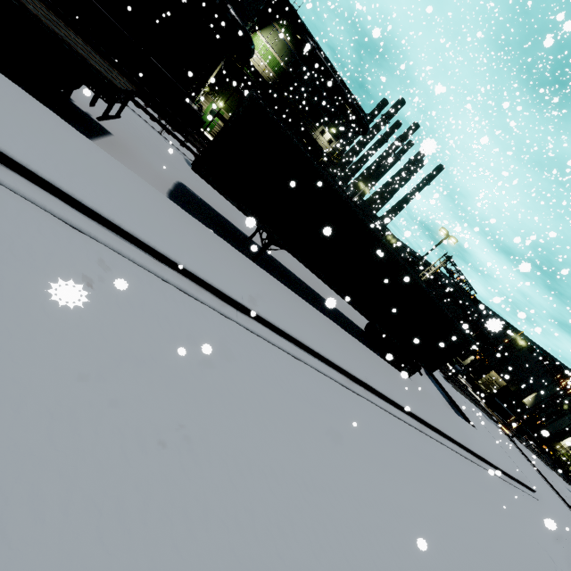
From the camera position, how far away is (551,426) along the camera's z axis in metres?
72.4

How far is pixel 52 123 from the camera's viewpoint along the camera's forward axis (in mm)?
5789

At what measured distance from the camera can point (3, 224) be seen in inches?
140

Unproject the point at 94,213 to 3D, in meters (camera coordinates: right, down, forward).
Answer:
(-3.19, -1.20, 4.75)

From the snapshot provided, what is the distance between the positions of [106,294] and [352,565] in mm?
4913

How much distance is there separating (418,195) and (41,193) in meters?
10.0

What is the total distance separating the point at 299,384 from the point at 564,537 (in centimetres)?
2121

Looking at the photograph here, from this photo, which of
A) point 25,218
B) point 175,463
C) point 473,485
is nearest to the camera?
point 175,463

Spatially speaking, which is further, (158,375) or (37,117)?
(37,117)

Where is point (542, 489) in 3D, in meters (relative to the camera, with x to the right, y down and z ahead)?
(20.66, 16.42, 23.00)

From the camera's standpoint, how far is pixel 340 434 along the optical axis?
593 centimetres

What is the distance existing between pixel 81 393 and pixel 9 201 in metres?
3.01

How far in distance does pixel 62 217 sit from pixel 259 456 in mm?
4547

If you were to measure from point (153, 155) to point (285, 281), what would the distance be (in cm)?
704

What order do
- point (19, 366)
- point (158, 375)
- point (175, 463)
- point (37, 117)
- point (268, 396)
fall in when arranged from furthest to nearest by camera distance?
point (37, 117)
point (268, 396)
point (158, 375)
point (175, 463)
point (19, 366)

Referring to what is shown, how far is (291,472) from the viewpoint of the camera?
4.14m

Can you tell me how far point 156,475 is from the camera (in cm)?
279

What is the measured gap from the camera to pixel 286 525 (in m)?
3.46

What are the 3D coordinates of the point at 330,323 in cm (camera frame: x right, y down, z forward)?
(167, 140, 1057)

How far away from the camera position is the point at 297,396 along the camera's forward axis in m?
5.75

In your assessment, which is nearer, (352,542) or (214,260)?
(352,542)

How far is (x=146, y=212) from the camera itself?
6020 millimetres

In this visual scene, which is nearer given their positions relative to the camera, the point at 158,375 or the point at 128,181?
the point at 158,375
